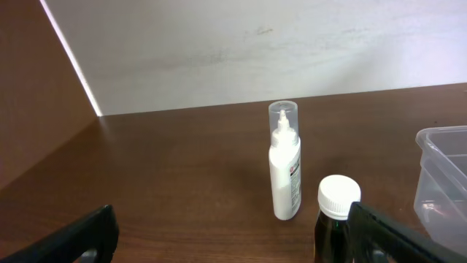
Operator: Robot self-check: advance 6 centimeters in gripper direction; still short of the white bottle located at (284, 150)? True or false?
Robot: true
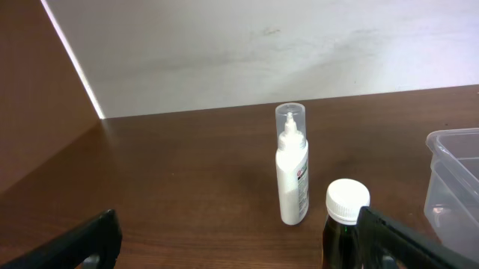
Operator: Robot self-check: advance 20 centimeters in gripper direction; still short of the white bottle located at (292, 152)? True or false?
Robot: false
